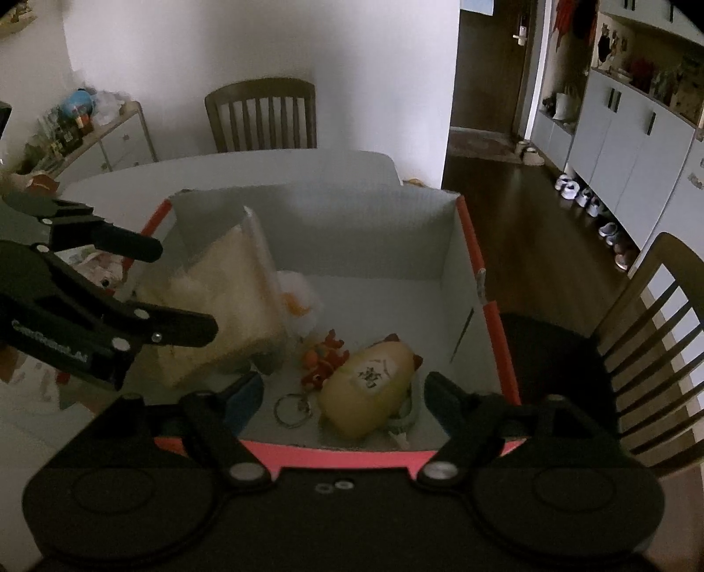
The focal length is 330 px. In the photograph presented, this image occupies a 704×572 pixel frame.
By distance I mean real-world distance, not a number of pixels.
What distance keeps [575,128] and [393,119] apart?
165.1 centimetres

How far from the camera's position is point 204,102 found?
101.1 centimetres

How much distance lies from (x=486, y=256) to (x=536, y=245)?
35.5cm

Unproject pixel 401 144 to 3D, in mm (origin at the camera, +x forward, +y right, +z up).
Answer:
(1203, 224, 630)

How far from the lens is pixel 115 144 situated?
920 millimetres

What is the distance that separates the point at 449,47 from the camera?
0.871 m

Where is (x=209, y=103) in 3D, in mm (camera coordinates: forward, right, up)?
(1015, -521, 757)

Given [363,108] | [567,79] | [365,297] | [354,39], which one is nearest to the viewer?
[365,297]

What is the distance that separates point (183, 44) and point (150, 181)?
83.6 centimetres

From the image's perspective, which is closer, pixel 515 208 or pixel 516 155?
pixel 515 208

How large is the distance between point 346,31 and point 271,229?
1.035 meters

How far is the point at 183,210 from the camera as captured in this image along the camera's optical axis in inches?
11.36

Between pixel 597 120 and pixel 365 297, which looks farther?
pixel 597 120

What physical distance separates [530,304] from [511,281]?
153 mm

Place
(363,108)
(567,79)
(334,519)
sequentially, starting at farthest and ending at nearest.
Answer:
(567,79)
(363,108)
(334,519)

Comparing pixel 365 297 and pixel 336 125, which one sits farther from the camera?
pixel 336 125

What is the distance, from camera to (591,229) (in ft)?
5.429

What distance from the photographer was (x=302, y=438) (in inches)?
9.31

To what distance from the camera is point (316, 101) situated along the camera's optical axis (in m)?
1.077

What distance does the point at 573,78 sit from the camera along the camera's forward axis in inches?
66.10

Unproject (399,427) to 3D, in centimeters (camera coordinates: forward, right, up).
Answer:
(22.5, 3.9, -9.3)

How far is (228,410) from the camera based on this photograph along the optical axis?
0.100 m

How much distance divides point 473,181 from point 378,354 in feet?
6.905
